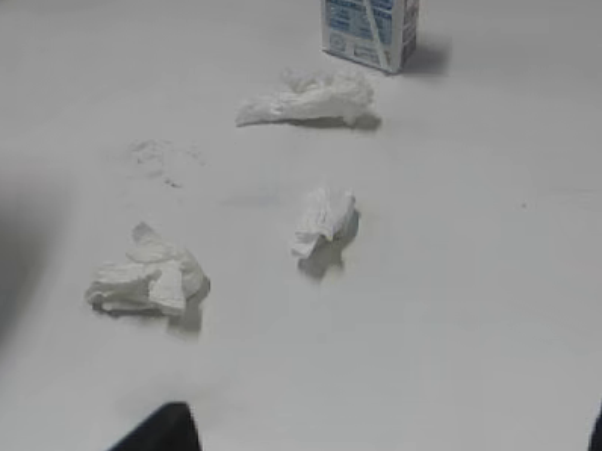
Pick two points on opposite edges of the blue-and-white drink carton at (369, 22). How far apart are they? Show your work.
True size ≈ 6.9 cm
Edges: (322, 22), (418, 22)
Size in the image = 418 - 322 = 96 px
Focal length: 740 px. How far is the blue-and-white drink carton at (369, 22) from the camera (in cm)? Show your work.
Distance from the camera = focal length · true size / size in the image = 740 · 6.9 / 96 = 53.2 cm
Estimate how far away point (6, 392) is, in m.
0.384
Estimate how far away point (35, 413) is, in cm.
37.6
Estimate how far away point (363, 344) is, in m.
0.403
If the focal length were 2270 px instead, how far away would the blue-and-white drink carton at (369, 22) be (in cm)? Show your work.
Distance from the camera = focal length · true size / size in the image = 2270 · 6.9 / 96 = 163.2 cm
